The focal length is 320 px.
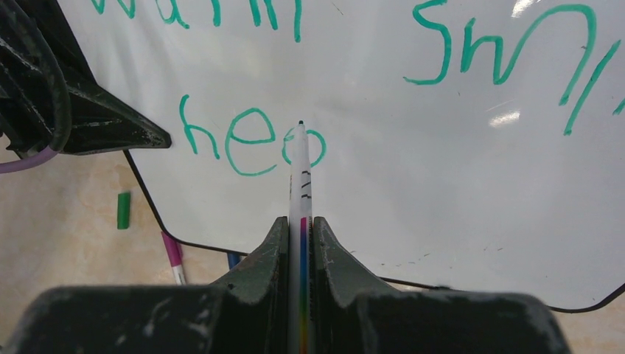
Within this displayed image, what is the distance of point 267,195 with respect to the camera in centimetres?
26.6

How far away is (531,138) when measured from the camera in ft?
0.611

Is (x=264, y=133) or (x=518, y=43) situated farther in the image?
(x=264, y=133)

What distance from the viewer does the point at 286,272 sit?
0.269 ft

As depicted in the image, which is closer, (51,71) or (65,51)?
(51,71)

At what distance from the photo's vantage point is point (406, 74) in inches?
6.93

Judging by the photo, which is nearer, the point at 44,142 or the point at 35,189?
the point at 44,142

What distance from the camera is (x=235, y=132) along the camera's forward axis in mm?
228

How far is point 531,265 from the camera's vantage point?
0.847 ft

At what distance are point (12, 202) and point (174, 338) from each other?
1.643 feet

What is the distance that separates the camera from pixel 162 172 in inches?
10.74

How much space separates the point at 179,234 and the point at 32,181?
21.6cm

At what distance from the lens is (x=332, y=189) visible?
0.246m

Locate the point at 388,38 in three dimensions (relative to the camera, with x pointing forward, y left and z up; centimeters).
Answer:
(16.5, -3.9, 7.3)

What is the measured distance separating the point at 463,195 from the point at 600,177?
7.8 centimetres

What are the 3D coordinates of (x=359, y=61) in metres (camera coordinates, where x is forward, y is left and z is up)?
(0.176, -0.026, 0.065)

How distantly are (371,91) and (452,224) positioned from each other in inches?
5.07

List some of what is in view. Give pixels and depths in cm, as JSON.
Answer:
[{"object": "white marker", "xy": [301, 184], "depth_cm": 14.9}]
